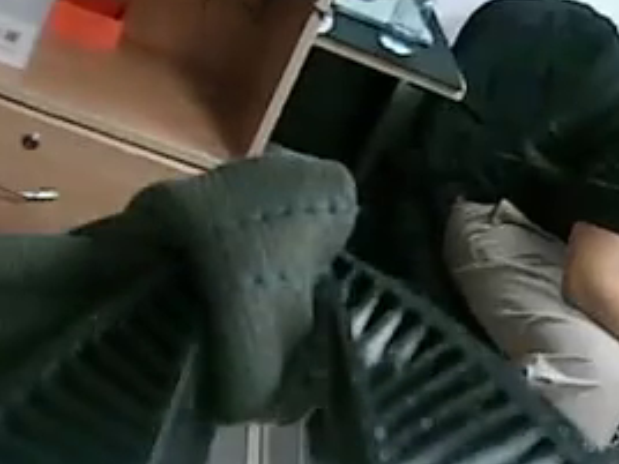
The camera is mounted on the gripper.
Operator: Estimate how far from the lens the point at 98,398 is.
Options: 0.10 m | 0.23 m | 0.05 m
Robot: 0.10 m
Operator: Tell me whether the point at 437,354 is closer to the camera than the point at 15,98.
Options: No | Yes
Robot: Yes
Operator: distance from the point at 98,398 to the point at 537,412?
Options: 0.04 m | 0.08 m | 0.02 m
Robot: 0.04 m
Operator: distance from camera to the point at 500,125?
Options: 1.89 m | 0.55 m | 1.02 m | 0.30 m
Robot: 1.89 m
